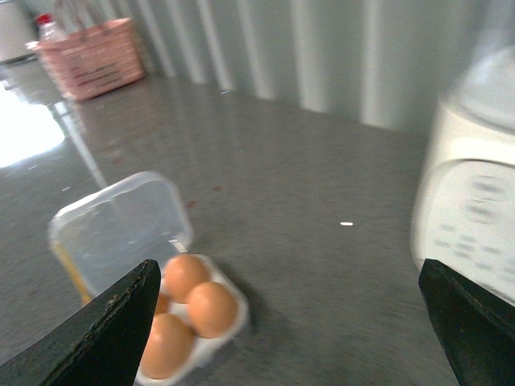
[request] How far must the end effector travel sideways and vertically to aim directly at the egg at (212, 305) (cm)? A rough figure will do.
[reply] left 4 / down 13
[request] What's the range from the camera to the egg at (212, 305) (cm)? A rough figure will do. Number only.
[reply] 25
